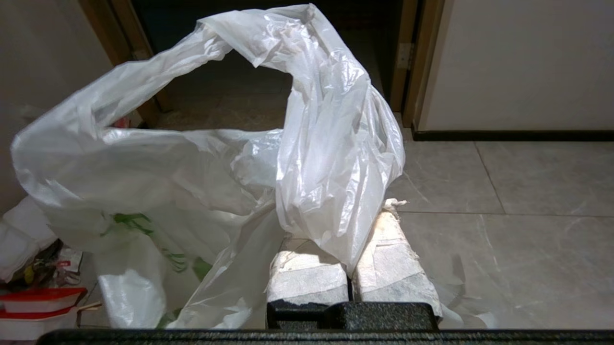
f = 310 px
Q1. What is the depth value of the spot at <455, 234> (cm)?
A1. 93.8 centimeters

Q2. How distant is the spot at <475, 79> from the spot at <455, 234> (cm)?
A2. 53.8 centimeters

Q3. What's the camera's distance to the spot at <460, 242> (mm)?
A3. 918 millimeters

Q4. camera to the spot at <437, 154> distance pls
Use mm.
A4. 1193 millimeters

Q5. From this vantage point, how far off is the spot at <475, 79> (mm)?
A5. 1058 millimeters

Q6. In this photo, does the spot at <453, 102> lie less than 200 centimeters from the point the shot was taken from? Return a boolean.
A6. true

